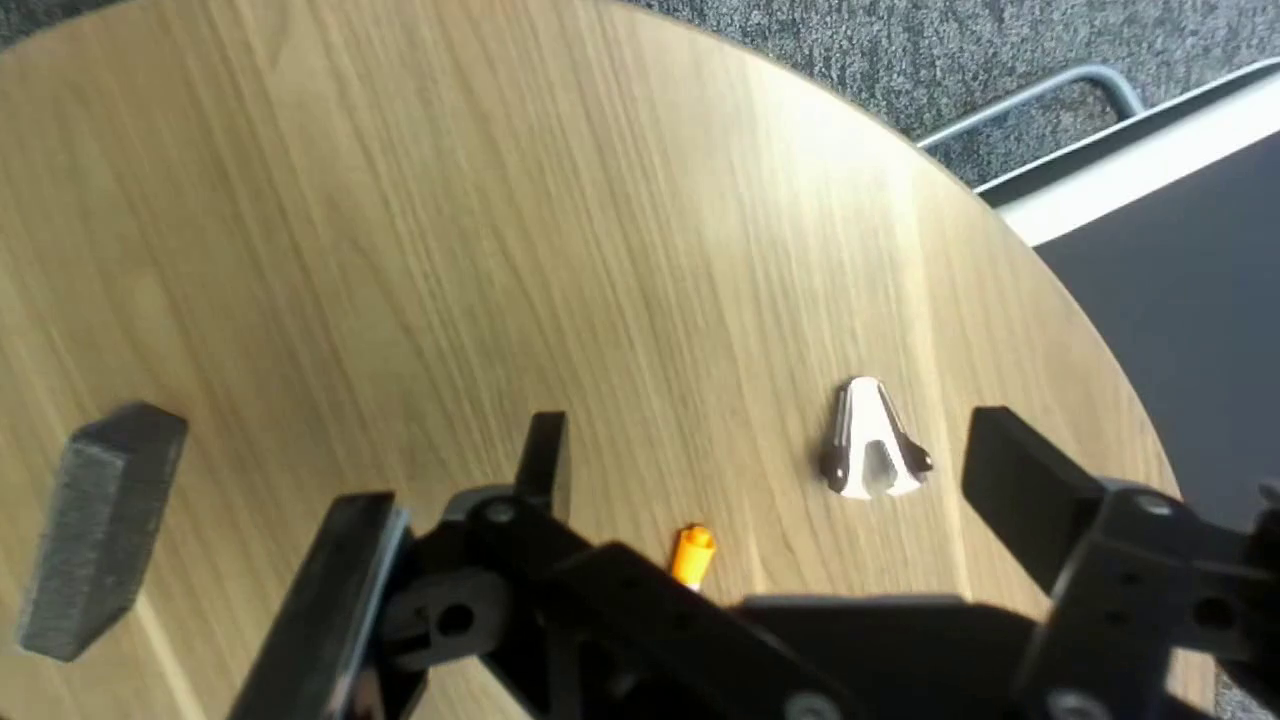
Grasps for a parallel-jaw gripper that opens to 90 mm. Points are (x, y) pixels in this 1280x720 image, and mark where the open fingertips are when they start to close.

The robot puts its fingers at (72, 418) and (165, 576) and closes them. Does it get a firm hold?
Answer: Yes

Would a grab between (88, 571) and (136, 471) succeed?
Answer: No

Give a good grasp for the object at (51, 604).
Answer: [[48, 472], [176, 582]]

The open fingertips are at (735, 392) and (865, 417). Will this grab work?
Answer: No

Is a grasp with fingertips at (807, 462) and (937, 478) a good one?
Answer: Yes

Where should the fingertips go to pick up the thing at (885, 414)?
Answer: [[811, 428], [946, 444]]

